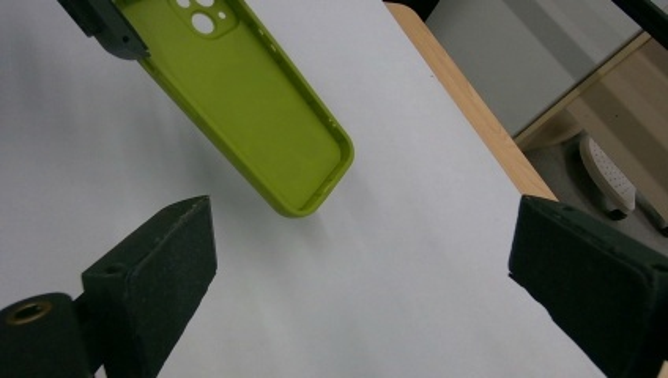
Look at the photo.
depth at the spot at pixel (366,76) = 40.3 cm
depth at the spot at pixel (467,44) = 151.3 cm
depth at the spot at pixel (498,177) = 39.2 cm
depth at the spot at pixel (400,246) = 29.1 cm
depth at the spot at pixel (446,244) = 31.0 cm
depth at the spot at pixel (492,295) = 29.9 cm
